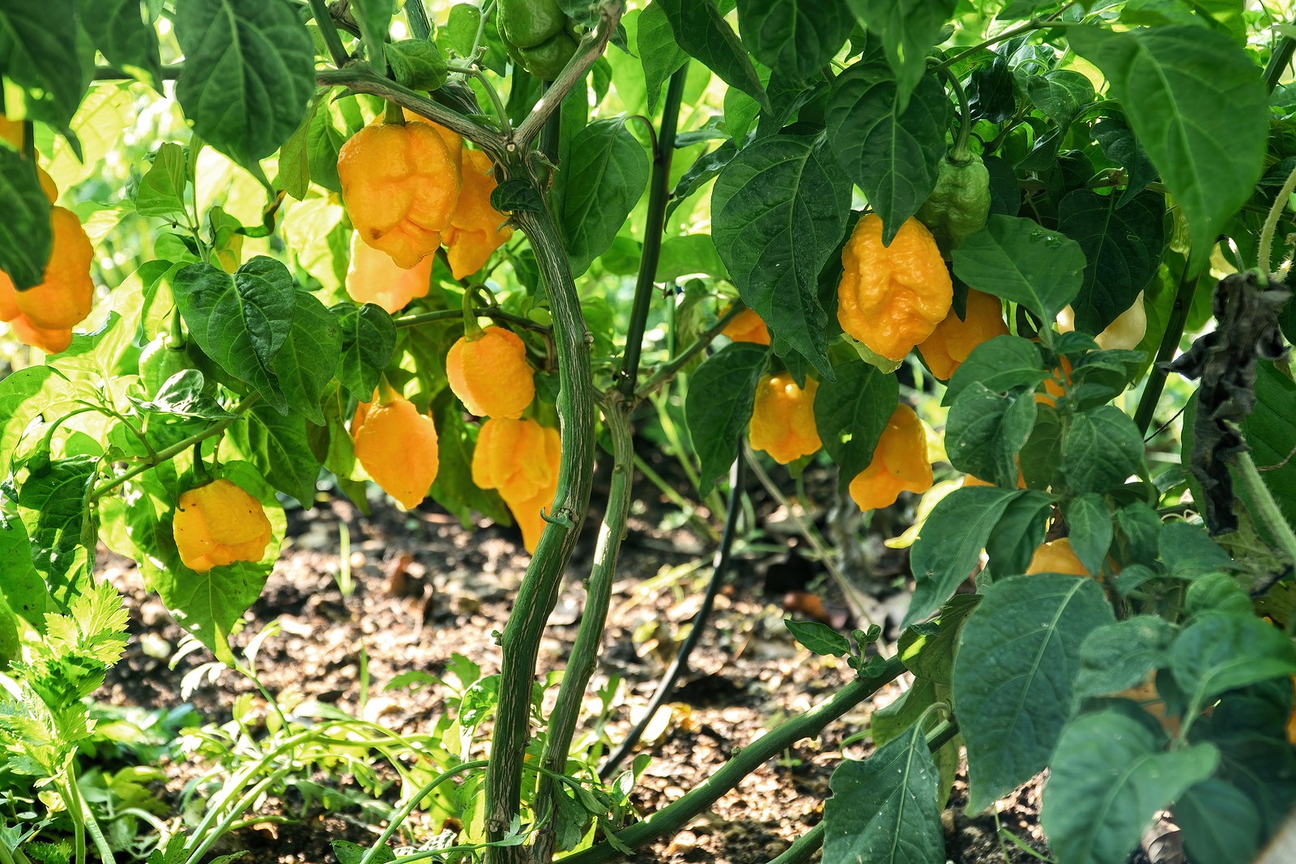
Question: width of the yellow pepper @ 892,287?
Answer: 1.6 in

Question: Would the ripe yellow pepper @ 399,188 go between two walls 3.2 in apart?
Answer: yep

Question: how wide the thick green stem @ 652,232 is?
Answer: 0.3 in

Question: Which one is farther, camera-wise: the green unripe pepper @ 957,201 or the thick green stem @ 652,232?
Answer: the thick green stem

Question: How far into the scene is the yellow pepper @ 892,287, counting from the camera?
Answer: 20.7 in

